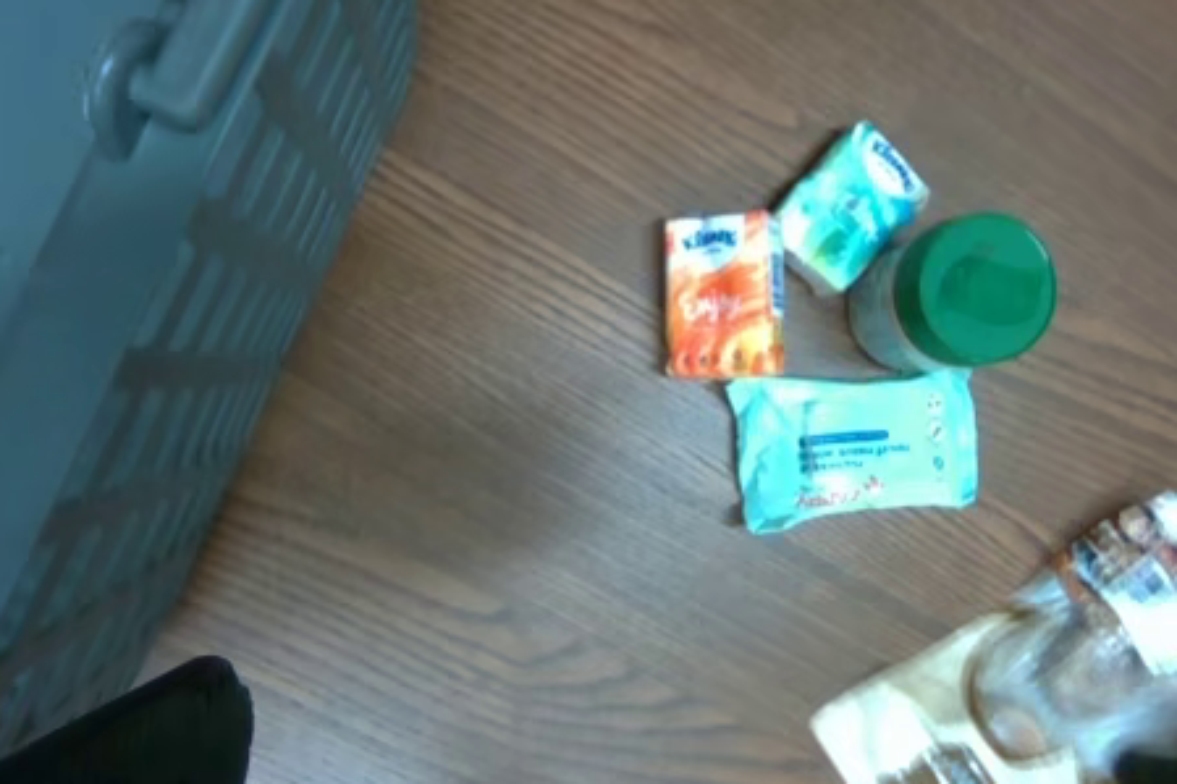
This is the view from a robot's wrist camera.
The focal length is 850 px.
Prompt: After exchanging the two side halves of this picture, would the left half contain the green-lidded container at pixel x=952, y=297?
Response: yes

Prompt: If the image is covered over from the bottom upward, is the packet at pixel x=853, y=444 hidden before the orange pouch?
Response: yes

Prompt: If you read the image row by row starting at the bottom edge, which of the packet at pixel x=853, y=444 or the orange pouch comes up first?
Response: the packet

